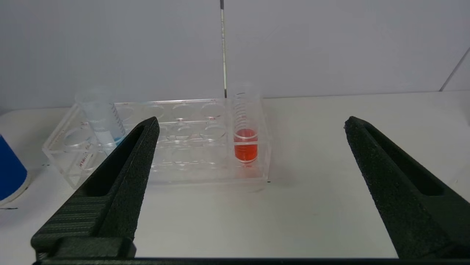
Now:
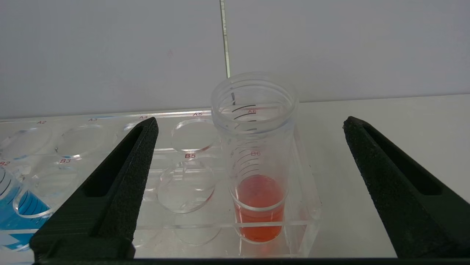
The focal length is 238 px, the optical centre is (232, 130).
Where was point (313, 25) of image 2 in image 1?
[277, 50]
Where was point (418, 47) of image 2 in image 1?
[341, 64]
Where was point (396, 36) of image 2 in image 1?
[327, 57]
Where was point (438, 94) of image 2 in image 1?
[360, 94]
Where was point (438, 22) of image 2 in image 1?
[350, 50]
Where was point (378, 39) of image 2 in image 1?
[317, 59]
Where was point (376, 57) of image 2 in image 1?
[317, 69]
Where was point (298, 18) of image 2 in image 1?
[268, 46]
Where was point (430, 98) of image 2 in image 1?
[356, 96]
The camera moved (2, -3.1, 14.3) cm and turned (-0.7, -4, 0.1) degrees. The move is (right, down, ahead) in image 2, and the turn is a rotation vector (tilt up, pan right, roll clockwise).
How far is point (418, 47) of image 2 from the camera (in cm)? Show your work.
Same point in image 1: (341, 64)
Lens distortion: small
Corrected for the turn = (341, 64) rotated by (0.7, 4, -0.1) degrees = (362, 58)
Parallax in x = 362 - 418 = -56 px
Pixels from centre = 362 - 232 = 130 px
Depth = (focal length * move right - pixels from centre * move ahead) / parallax = (238 * 2 - 130 * 14.3) / (-56) = (476 - 1859) / (-56) = -1383 / (-56) = 24.7 cm
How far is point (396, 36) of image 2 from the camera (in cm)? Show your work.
Same point in image 1: (327, 57)
Lens distortion: small
Corrected for the turn = (327, 57) rotated by (0.7, 4, -0.1) degrees = (347, 51)
Parallax in x = 347 - 396 = -49 px
Pixels from centre = 347 - 232 = 115 px
Depth = (focal length * move right - pixels from centre * move ahead) / parallax = (238 * 2 - 115 * 14.3) / (-49) = (476 - 1644.5) / (-49) = -1168.5 / (-49) = 23.8 cm
